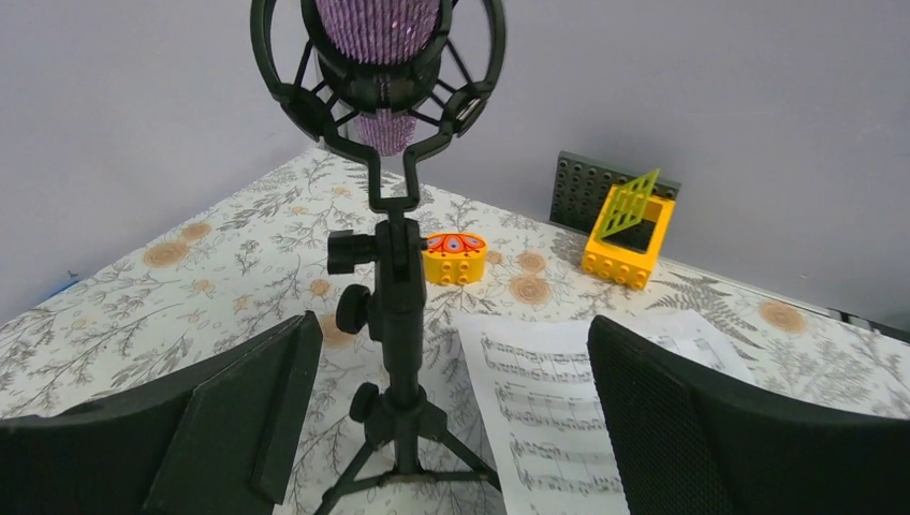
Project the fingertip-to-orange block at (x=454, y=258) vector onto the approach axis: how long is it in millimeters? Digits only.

192

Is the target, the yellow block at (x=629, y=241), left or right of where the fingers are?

right

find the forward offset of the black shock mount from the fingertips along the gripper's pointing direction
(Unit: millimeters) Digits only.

67

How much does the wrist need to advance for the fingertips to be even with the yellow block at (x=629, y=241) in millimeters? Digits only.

238

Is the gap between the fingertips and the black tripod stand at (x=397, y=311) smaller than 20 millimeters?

no

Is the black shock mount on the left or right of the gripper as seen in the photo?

left

